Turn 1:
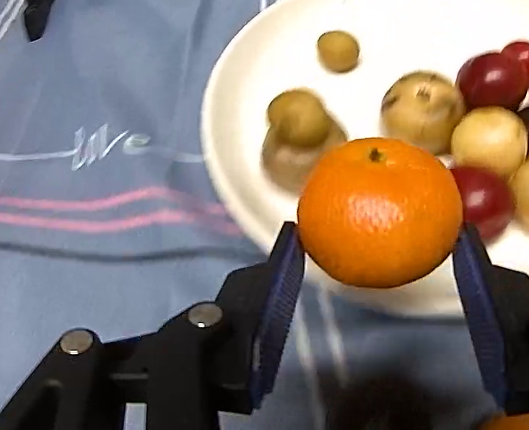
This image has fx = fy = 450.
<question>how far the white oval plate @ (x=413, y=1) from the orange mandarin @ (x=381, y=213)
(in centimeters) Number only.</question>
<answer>25.0</answer>
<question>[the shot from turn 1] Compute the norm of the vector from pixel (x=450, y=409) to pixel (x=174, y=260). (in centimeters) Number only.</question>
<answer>14.3</answer>
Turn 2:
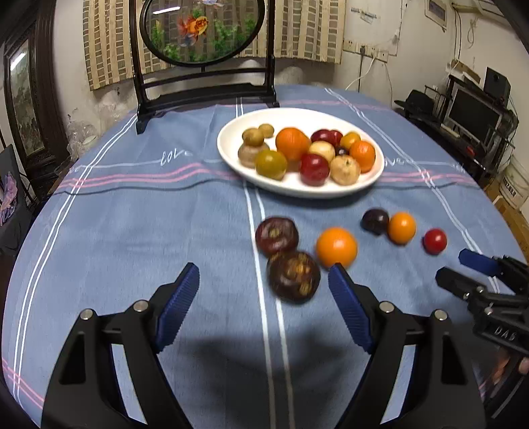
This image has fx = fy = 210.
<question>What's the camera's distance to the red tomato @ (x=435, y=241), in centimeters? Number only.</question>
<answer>17.9</answer>
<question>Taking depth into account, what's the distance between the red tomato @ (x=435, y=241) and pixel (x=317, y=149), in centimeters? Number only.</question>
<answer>19.3</answer>
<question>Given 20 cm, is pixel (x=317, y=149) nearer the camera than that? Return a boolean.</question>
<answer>false</answer>
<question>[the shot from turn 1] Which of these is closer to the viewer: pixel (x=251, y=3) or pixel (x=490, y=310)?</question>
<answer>pixel (x=490, y=310)</answer>
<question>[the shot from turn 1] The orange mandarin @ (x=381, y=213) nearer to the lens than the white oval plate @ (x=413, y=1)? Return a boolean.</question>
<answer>true</answer>
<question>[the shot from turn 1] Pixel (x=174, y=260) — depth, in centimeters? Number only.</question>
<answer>21.9</answer>
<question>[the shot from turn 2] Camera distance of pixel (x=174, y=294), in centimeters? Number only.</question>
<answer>8.1</answer>
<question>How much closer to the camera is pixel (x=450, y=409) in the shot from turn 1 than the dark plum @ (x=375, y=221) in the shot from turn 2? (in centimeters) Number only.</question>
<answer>3.8</answer>
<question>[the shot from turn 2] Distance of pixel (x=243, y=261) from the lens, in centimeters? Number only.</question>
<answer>19.0</answer>
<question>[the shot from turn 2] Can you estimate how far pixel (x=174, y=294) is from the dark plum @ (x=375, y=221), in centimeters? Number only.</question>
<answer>20.3</answer>
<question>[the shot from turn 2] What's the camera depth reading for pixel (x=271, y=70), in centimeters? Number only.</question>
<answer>43.3</answer>
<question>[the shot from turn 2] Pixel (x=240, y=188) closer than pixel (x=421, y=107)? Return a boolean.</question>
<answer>true</answer>
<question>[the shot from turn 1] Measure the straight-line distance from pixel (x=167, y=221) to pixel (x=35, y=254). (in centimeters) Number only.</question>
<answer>9.0</answer>
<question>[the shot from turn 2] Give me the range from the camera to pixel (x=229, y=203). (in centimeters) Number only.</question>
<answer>23.2</answer>
